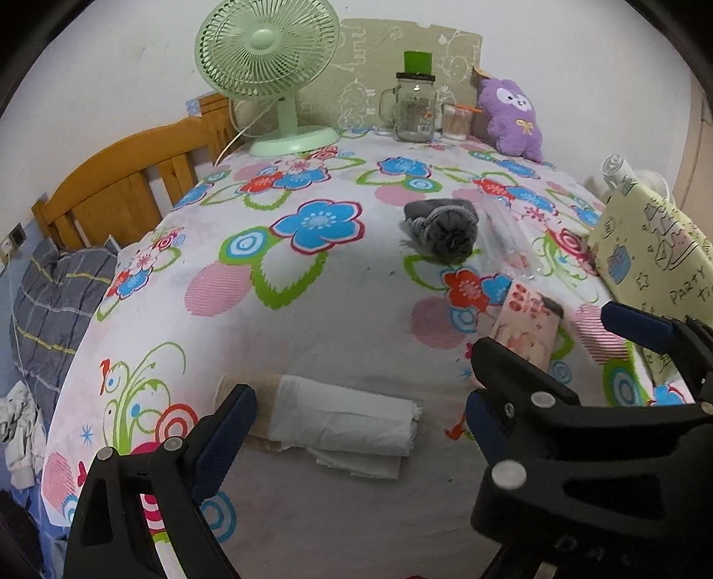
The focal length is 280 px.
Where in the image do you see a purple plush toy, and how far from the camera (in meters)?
(513, 118), 0.412 meters

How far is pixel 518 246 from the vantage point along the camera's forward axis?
18.6 cm

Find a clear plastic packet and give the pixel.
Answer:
[508, 241]

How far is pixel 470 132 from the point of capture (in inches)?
21.60

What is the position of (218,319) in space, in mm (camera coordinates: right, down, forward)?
(-89, 18, 162)

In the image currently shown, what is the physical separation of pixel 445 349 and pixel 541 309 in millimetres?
73

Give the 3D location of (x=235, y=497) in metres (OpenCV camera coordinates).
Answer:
(-0.054, 0.090, 0.086)

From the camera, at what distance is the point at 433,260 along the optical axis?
196mm

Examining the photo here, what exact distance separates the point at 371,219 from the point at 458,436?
7.38 inches

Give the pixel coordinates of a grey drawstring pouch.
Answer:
(446,227)

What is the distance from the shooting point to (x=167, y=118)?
0.45 m

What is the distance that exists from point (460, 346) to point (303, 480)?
0.11 metres

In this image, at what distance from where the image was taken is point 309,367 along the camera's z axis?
13.7 cm

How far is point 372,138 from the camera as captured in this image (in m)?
0.47

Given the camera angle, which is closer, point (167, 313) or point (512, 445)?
point (512, 445)

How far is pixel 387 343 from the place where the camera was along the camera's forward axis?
0.15 metres

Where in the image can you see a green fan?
[267, 58]

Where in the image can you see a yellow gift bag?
(656,267)

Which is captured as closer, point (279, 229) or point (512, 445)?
point (512, 445)

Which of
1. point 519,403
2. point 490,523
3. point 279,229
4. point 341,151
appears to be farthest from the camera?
point 341,151

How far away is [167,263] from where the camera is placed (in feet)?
0.69

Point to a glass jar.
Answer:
[415,111]
